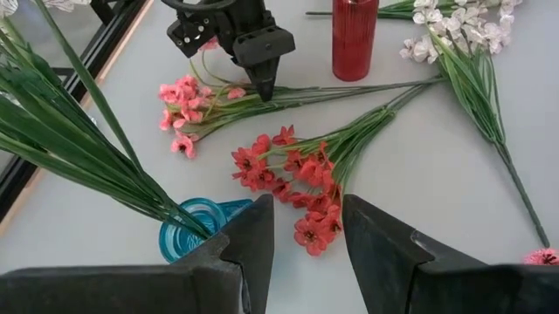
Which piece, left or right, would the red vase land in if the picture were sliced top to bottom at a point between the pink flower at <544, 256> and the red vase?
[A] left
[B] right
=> [A]
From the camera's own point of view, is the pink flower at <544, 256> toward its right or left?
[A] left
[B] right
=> [B]
